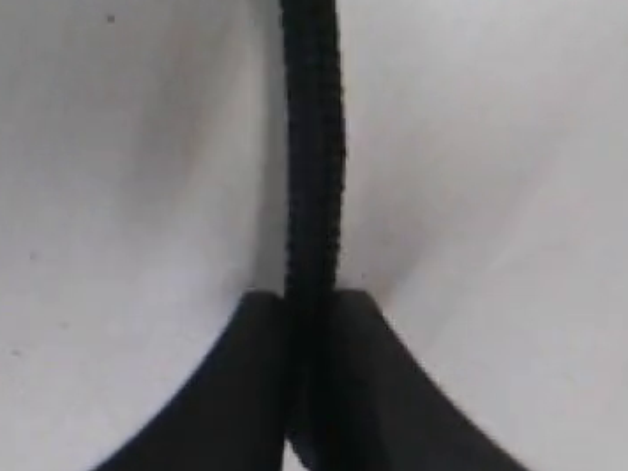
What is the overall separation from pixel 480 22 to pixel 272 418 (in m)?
0.056

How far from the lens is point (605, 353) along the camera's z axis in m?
0.137

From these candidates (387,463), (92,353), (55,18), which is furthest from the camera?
(92,353)

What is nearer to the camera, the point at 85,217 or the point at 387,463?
the point at 387,463

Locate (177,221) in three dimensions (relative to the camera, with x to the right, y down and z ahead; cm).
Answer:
(-1.9, -0.2, 12.2)

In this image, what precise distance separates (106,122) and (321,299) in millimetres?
37

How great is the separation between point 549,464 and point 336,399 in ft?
0.203

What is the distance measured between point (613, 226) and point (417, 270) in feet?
0.092

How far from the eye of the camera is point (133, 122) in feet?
0.374

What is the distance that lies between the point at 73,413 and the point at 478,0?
0.283ft

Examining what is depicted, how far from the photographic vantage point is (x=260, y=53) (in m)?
0.110

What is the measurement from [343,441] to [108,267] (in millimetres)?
48

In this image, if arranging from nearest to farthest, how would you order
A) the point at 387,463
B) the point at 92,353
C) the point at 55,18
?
the point at 387,463 < the point at 55,18 < the point at 92,353

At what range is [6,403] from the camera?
13.5 cm

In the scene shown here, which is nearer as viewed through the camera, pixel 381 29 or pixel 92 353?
pixel 381 29

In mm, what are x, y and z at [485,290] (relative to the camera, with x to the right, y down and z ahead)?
(25, 8, 130)

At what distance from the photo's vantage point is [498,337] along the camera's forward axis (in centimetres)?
13.4

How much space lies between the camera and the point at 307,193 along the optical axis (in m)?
0.114

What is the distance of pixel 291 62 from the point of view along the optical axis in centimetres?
10.9

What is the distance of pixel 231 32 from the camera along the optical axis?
0.109 metres

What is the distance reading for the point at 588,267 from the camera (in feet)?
0.422

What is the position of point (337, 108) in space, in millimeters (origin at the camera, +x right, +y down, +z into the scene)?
(3, -16, 111)
